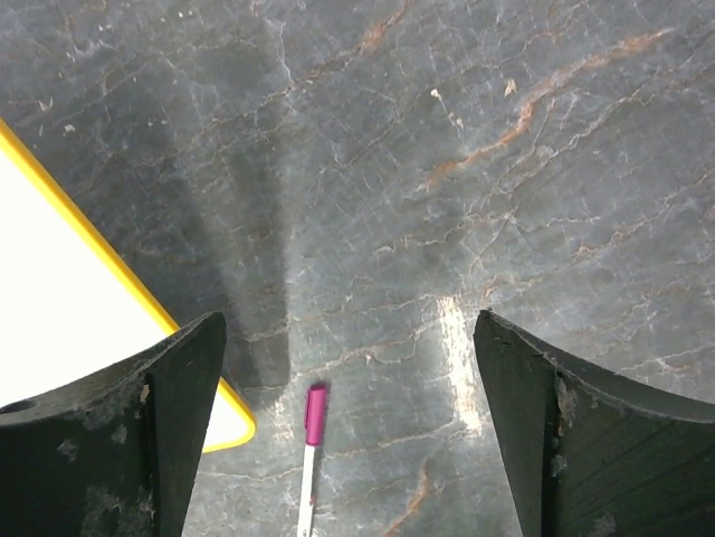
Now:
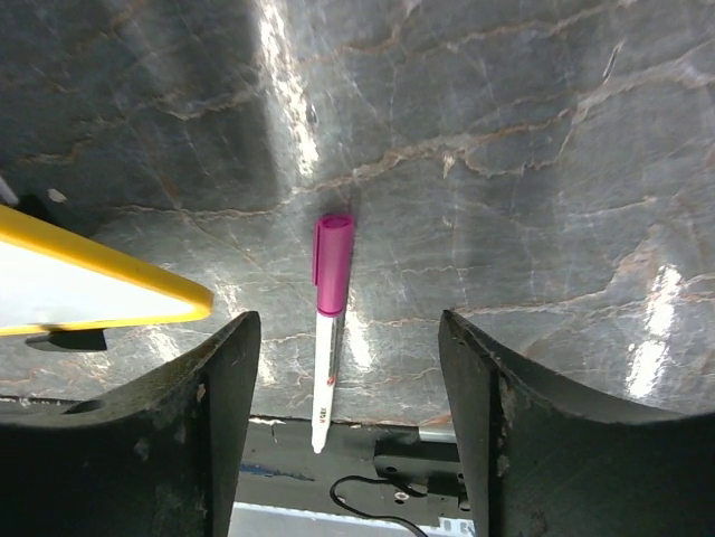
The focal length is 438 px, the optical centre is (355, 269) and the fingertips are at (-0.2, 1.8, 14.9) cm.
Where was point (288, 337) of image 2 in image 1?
[285, 472]
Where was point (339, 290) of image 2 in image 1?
[318, 429]
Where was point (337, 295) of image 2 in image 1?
[318, 432]
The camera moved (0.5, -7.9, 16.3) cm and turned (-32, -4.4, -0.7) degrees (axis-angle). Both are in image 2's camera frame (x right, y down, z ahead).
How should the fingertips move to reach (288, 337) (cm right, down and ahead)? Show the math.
In image 1: (285, 472)
Lens distortion: small
Corrected for the turn = (285, 472) rotated by (32, 4.4, 0.7) degrees = (324, 213)
Parallax in y = 213 - 337 = -124 px
Pixels from centre = 213 - 269 = -56 px
Depth = (focal length * move down - pixels from centre * move ahead) / parallax = (438 * (-7.9) - (-56) * 16.3) / (-124) = (-3460.2 - (-912.8)) / (-124) = -2547.4 / (-124) = 20.5 cm
Right of the camera = (x - centre x) * depth / focal length = (288 - 355) * 20.5 / 438 = -3.1 cm
Down from the camera = (y - centre y) * depth / focal length = (337 - 269) * 20.5 / 438 = 3.2 cm
Offset = (right, down, depth) - fingertips = (-3.1, 3.2, 20.5) - (-0.2, 1.8, 14.9) = (-2.9, 1.4, 5.6) cm
Between the fingers? no
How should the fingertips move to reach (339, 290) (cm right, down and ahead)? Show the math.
In image 1: (318, 429)
Lens distortion: small
Corrected for the turn = (318, 429) rotated by (32, 4.4, 0.7) degrees = (353, 176)
Parallax in y = 176 - 290 = -114 px
Pixels from centre = 176 - 269 = -93 px
Depth = (focal length * move down - pixels from centre * move ahead) / parallax = (438 * (-7.9) - (-93) * 16.3) / (-114) = (-3460.2 - (-1515.9)) / (-114) = -1944.3 / (-114) = 17.1 cm
Right of the camera = (x - centre x) * depth / focal length = (339 - 355) * 17.1 / 438 = -0.6 cm
Down from the camera = (y - centre y) * depth / focal length = (290 - 269) * 17.1 / 438 = 0.8 cm
Offset = (right, down, depth) - fingertips = (-0.6, 0.8, 17.1) - (-0.2, 1.8, 14.9) = (-0.4, -1.0, 2.2) cm
Between the fingers? no
